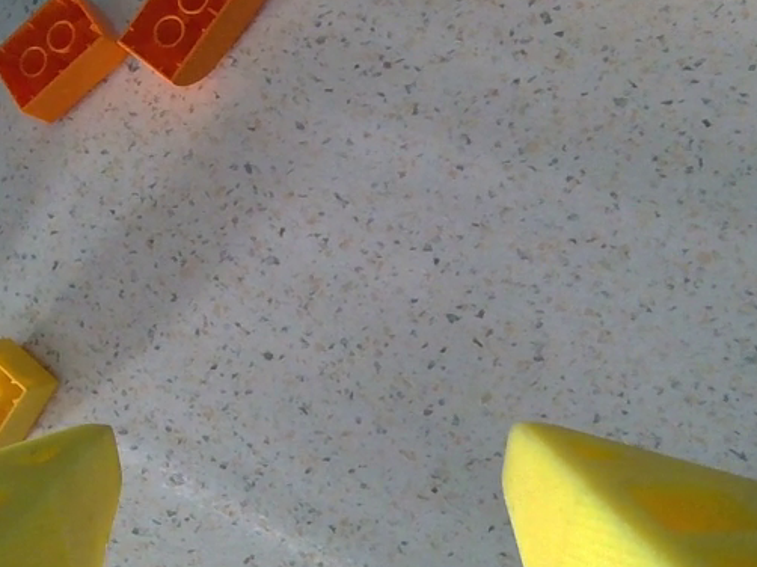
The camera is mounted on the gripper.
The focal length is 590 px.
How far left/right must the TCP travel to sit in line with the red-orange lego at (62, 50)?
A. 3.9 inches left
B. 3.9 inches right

A

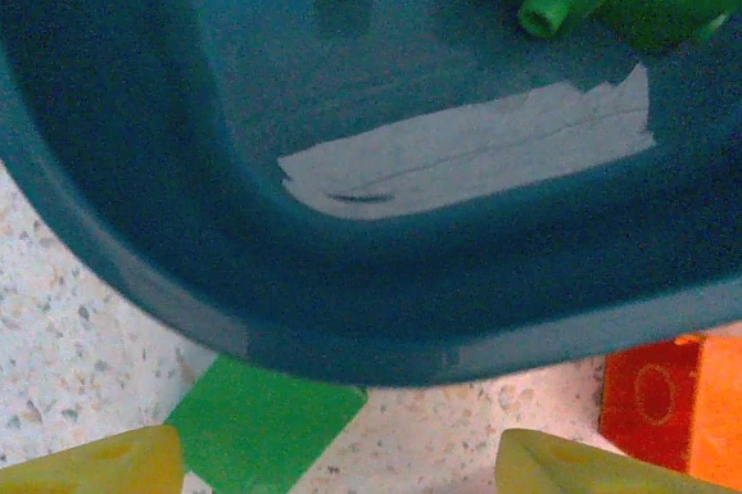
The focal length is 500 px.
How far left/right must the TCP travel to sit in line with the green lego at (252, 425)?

0.7 inches left

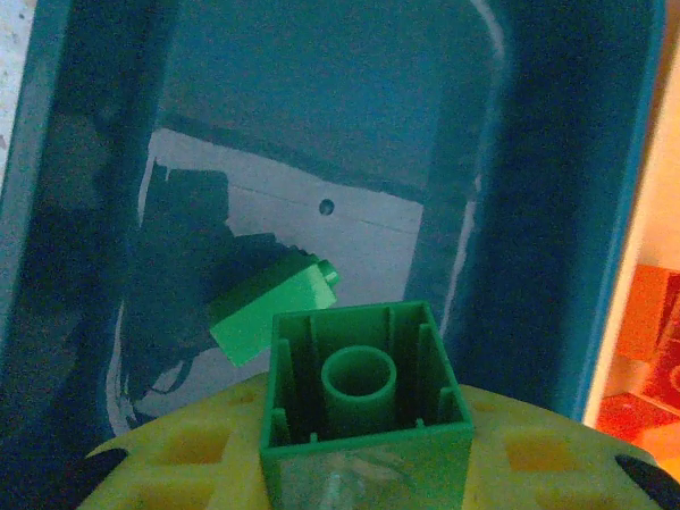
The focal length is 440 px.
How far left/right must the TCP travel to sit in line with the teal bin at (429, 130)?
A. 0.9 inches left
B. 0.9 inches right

B

